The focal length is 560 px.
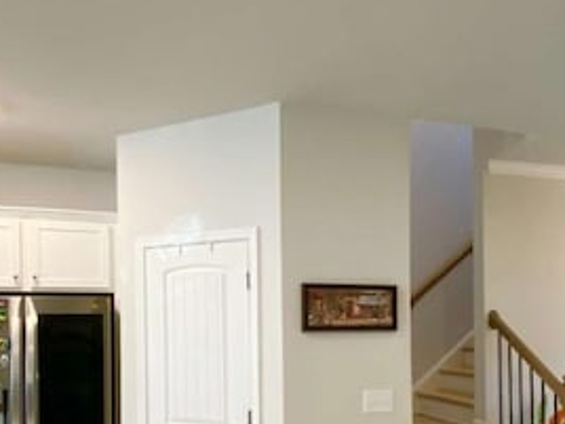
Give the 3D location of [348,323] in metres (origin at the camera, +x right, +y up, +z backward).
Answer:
(0.37, -0.63, -3.03)

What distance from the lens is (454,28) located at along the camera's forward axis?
8.00 ft

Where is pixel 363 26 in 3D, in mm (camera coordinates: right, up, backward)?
(335, 706, -2430)

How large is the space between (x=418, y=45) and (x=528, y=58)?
1.78 feet

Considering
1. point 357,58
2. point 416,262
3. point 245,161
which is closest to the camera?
point 357,58

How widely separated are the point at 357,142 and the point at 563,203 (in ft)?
6.91

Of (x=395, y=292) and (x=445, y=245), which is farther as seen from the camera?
(x=445, y=245)

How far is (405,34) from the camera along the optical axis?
2492 mm

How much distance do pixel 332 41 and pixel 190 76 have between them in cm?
73

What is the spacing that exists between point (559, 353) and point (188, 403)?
2851 mm

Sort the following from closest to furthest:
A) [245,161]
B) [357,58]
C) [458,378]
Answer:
[357,58] → [245,161] → [458,378]

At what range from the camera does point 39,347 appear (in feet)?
10.8

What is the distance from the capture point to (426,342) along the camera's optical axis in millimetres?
5223

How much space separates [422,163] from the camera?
5.79 m

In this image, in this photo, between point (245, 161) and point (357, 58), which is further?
point (245, 161)

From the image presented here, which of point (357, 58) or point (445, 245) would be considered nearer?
point (357, 58)

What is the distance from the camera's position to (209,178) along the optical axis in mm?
3334

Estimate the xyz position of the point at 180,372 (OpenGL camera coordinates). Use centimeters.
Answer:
(-59, -94, -321)

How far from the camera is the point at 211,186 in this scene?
331 cm

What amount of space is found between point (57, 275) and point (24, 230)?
12.5 inches

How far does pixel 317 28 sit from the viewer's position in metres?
2.45

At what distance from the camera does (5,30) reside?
2.50m

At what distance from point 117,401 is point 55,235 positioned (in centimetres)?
109
